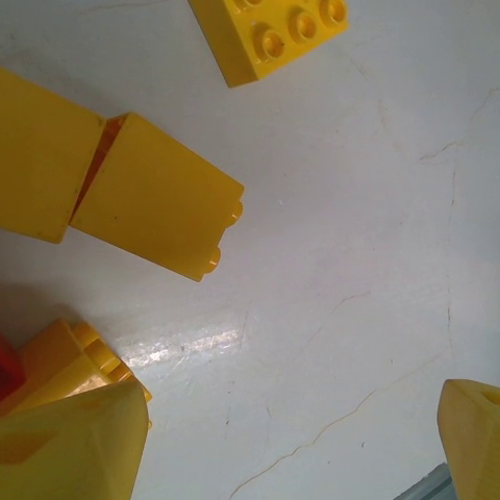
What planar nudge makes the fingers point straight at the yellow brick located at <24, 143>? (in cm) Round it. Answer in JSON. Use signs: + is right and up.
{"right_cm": -6, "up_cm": 5}

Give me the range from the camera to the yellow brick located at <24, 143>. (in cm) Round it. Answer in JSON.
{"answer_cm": 9}

